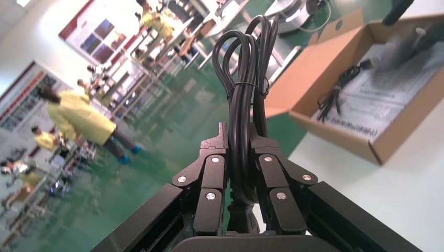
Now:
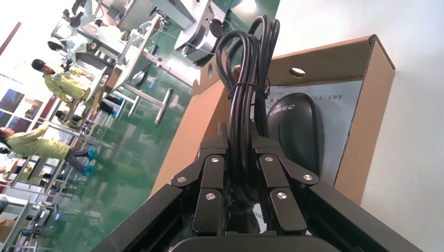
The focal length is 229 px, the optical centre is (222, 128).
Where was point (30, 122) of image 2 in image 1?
[112, 52]
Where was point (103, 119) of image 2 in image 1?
[171, 67]
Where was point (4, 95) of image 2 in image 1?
[100, 23]
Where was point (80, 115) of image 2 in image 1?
[154, 57]
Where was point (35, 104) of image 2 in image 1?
[121, 37]
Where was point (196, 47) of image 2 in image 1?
[286, 19]
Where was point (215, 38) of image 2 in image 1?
[308, 15]
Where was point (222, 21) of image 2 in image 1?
[320, 0]
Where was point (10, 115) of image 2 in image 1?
[100, 41]
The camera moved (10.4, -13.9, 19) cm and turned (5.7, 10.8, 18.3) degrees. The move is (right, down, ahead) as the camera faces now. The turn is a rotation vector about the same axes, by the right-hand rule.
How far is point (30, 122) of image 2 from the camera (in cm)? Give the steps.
Match in image 1: (112, 52)
Lens distortion: small
Without the rotation = (112, 52) rotated by (-5.7, -10.8, -18.3) degrees = (39, 117)
Shift in x = 39 - 30 = 9 px, too small to triangulate
Estimated depth ~ 539.1 cm
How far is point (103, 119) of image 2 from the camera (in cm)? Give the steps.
Match in image 1: (171, 67)
Lens distortion: small
Without the rotation = (171, 67) rotated by (-5.7, -10.8, -18.3) degrees = (111, 114)
Shift in x = 111 - 103 = 8 px, too small to triangulate
Estimated depth ~ 536.6 cm
